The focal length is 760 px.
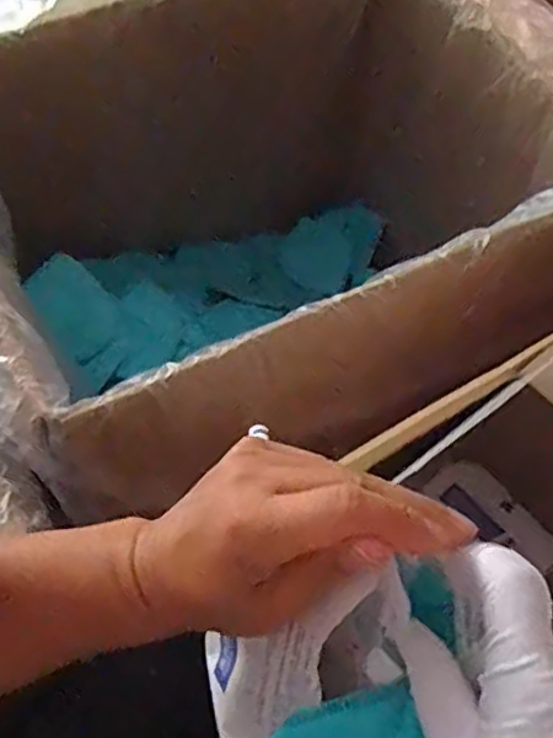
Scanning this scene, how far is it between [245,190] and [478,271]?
19.18 inches

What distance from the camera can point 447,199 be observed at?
1.165 m

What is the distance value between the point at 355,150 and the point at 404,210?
0.422 feet

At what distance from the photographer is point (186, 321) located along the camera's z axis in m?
0.961

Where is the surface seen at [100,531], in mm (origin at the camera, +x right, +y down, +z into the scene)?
(-78, 72, 323)

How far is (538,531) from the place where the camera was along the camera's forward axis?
693 millimetres

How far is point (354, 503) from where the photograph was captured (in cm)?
24.9

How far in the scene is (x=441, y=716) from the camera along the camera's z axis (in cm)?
25.8

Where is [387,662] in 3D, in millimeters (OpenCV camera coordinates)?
(42, 114, 286)

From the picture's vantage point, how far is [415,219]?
3.871 ft

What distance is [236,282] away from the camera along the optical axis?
45.23 inches

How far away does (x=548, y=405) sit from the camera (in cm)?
68.2

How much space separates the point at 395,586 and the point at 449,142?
3.140 ft

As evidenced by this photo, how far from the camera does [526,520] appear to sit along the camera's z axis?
698 mm

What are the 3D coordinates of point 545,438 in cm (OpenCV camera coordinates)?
(23.9, 6.5, 68.9)
